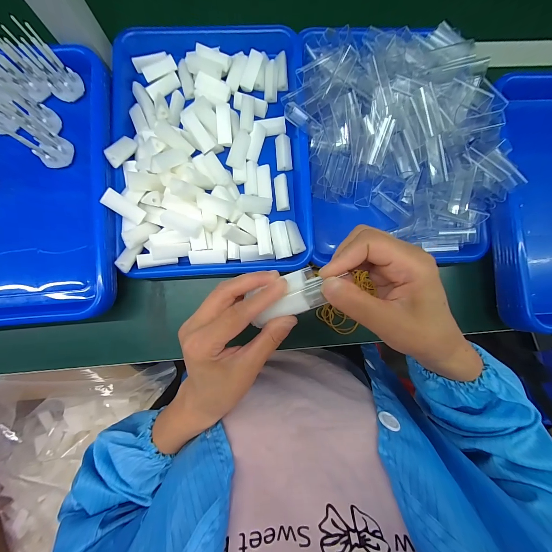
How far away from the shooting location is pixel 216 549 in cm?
15.5

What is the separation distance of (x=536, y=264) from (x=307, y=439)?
36.4 centimetres

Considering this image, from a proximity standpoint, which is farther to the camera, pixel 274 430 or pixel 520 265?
pixel 520 265

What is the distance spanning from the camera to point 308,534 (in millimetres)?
166

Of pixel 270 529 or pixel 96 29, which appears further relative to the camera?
pixel 96 29

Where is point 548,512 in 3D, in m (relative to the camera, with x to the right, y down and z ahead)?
(0.213, 0.184, 0.197)

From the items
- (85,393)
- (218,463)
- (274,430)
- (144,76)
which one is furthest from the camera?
(85,393)

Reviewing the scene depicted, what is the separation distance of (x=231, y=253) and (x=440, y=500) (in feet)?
0.966

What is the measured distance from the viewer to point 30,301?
0.299 meters

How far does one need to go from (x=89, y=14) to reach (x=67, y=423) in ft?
2.228

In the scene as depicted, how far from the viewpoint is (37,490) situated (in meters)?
0.463

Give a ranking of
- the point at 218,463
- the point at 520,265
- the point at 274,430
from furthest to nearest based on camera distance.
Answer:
the point at 520,265 → the point at 274,430 → the point at 218,463

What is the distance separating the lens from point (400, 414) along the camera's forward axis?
254 millimetres

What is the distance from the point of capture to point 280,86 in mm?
349

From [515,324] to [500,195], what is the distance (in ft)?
0.537

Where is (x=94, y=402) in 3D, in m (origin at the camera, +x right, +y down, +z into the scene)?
(-0.360, 0.250, 0.499)

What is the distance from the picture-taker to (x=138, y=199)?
30.8 centimetres

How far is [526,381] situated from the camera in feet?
2.046

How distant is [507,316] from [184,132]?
47.4 cm

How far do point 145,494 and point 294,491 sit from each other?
0.156m

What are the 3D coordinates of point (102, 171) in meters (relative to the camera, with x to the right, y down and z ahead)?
(-0.206, -0.123, 0.298)

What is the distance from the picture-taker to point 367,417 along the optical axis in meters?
0.239

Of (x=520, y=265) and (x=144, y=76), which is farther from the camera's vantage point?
(x=144, y=76)
